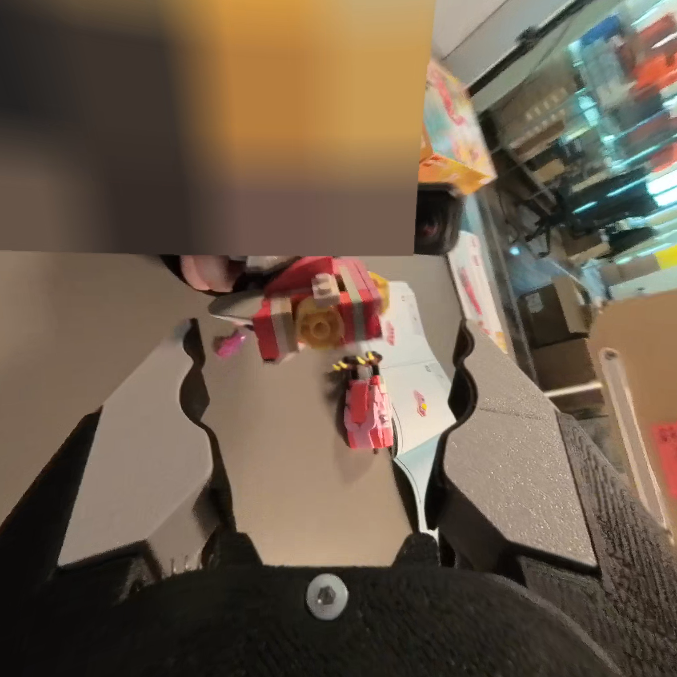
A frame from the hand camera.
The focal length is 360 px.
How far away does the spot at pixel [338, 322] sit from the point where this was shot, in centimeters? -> That's 11.1 centimeters.
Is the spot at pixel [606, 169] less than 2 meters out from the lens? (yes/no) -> no
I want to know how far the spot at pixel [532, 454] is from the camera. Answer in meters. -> Approximately 0.076 meters.
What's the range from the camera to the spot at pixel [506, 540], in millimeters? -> Approximately 60 millimeters.
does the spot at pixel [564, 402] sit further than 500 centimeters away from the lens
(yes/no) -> no
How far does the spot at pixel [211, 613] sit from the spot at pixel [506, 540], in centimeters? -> It comes to 4.8 centimeters.
